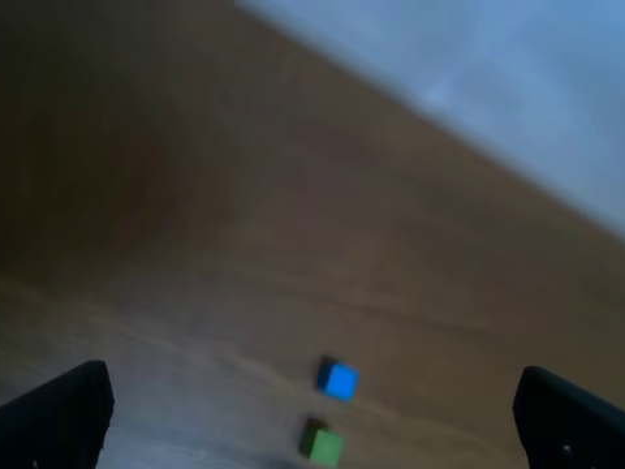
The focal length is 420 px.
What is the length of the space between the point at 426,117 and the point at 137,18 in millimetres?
377

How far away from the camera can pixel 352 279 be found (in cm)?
46.3

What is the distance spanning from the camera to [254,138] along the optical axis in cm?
45.8

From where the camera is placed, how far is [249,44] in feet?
1.602

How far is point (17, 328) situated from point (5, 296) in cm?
2.7

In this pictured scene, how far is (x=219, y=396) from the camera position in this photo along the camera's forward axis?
36.9cm

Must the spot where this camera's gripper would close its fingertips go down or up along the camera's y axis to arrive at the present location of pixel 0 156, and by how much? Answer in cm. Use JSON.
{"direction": "up", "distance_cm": 10.1}

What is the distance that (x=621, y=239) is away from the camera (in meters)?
0.714

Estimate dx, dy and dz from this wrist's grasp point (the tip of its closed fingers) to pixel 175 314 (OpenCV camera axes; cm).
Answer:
(-12.1, 3.5, 27.7)

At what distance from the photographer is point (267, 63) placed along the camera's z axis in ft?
1.616

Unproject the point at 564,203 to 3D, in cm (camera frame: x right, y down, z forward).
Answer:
(40.0, -4.9, 67.0)

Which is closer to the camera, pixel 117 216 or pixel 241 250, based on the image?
pixel 117 216

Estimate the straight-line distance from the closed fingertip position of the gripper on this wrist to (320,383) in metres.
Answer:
0.327

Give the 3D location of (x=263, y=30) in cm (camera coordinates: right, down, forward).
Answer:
(-5.8, -24.4, 50.3)

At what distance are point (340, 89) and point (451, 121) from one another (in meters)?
0.169

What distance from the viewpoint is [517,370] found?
1.749 feet

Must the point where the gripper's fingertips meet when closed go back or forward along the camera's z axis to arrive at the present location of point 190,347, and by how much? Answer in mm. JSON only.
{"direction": "forward", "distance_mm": 275}

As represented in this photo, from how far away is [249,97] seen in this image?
0.469 m

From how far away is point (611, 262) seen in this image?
2.243 ft

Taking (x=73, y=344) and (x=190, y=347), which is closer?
(x=73, y=344)

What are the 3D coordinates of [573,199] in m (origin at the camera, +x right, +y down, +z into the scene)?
(0.407, -0.054, 0.658)

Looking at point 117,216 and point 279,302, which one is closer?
point 117,216

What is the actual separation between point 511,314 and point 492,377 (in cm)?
9.0

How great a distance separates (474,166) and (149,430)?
1.692 feet

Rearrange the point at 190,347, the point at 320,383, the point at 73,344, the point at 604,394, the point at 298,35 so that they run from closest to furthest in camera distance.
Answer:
1. the point at 73,344
2. the point at 190,347
3. the point at 320,383
4. the point at 298,35
5. the point at 604,394

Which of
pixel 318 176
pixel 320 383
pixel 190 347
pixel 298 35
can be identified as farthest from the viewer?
pixel 298 35

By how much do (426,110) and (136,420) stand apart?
19.72 inches
